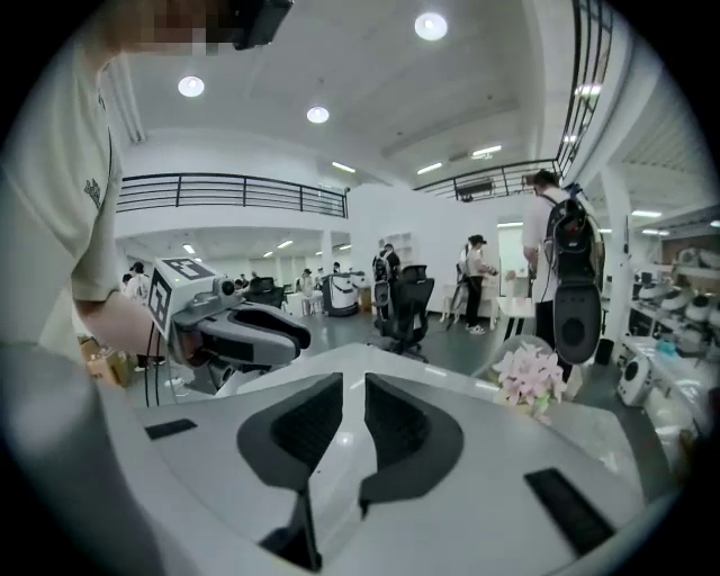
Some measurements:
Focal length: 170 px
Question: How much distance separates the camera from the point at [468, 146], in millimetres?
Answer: 4673 mm

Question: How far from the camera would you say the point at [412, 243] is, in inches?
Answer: 143.2 in

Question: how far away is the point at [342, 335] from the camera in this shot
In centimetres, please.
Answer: 309.1 cm

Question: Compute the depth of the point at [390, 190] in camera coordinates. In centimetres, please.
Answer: 387.4 cm

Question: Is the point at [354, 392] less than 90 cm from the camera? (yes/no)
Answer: Yes

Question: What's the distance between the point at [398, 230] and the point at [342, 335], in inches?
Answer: 108.2 in

